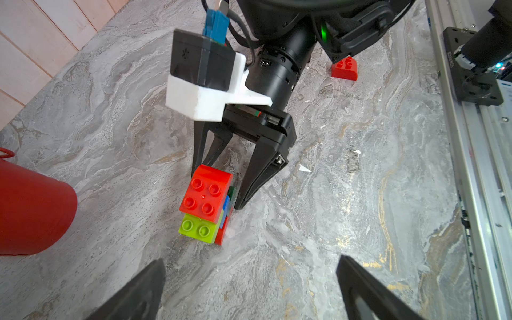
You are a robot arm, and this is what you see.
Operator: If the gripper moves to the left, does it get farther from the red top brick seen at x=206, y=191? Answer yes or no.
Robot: no
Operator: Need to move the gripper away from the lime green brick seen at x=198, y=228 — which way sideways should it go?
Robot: right
